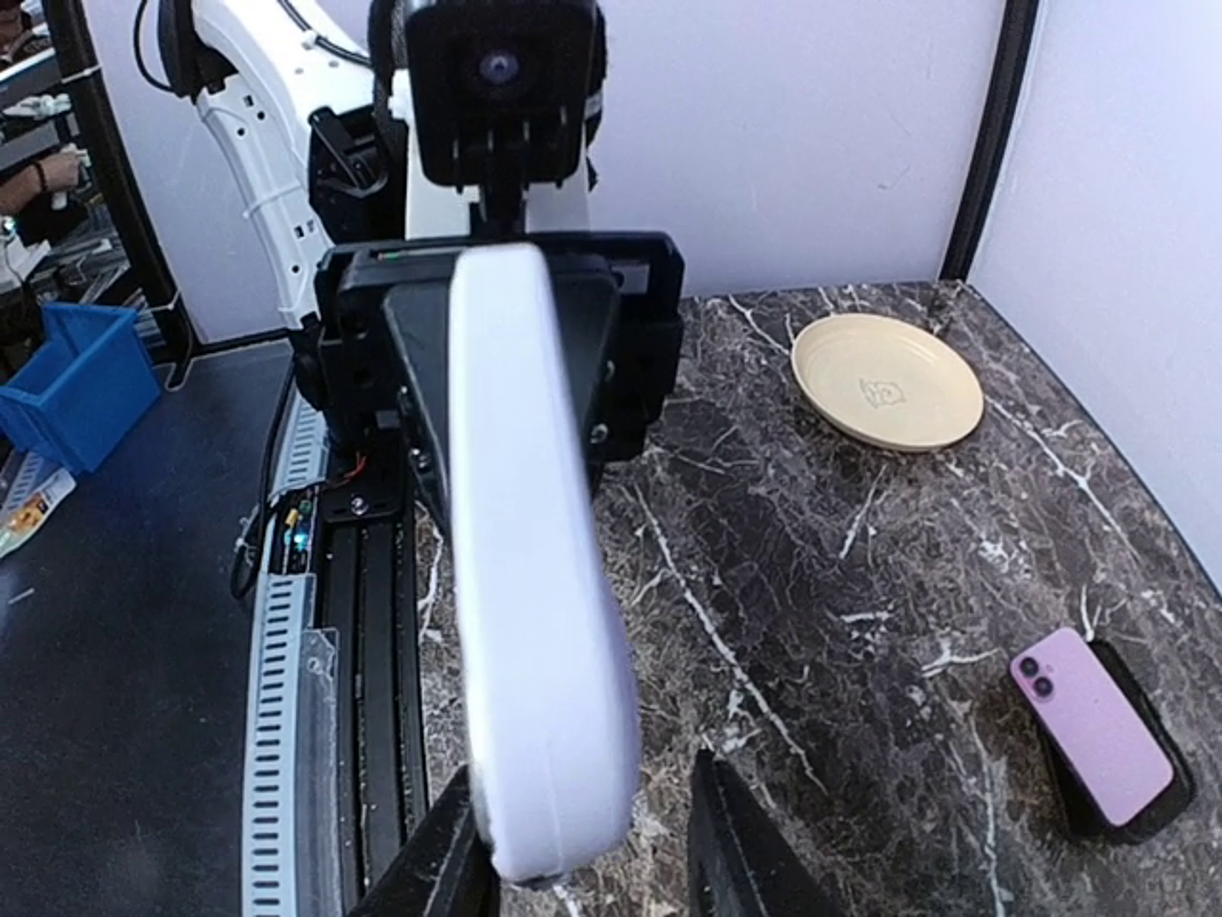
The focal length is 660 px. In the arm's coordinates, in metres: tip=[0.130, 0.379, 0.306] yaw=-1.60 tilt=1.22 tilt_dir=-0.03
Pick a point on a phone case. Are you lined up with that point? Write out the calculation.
Phone case: at (1083, 820)
Spot straight below the gripper: (596, 793)
Error right in the image ≈ 0.324 m
Error up in the image ≈ 0.014 m (as if seen from straight overhead; perspective puts the point's pixel below the landing spot)
Image right, in the arm's axes = (cos(yaw), sin(yaw)) = (cos(-1.60), sin(-1.60)) = (-0.029, -1.000)
Image up, in the arm's axes = (-sin(yaw), cos(yaw)) = (1.000, -0.029)
Move = error right × image right + error up × image up = 0.324 × (-0.029, -1.000) + 0.014 × (1.000, -0.029) = (0.005, -0.324) m
New position = tip + move = (0.130, 0.379) + (0.005, -0.324) = (0.135, 0.055) m
Length of the move = √(0.005² + (-0.324)²) = 0.324 m
Lined up (within 0.02 m)? 0.324 ≥ 0.02, so no
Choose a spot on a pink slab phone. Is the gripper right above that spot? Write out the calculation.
Pink slab phone: at (1066, 686)
Spot straight below the gripper: (596, 793)
Error right in the image ≈ 0.322 m
Error up in the image ≈ 0.106 m
Image right, in the arm's axes = (cos(yaw), sin(yaw)) = (cos(-1.60), sin(-1.60)) = (-0.029, -1.000)
Image up, in the arm's axes = (-sin(yaw), cos(yaw)) = (1.000, -0.029)
Move = error right × image right + error up × image up = 0.322 × (-0.029, -1.000) + 0.106 × (1.000, -0.029) = (0.097, -0.325) m
New position = tip + move = (0.130, 0.379) + (0.097, -0.325) = (0.227, 0.054) m
Length of the move = √(0.097² + (-0.325)²) = 0.339 m
Lined up (within 0.02 m)? 0.339 ≥ 0.02, so no
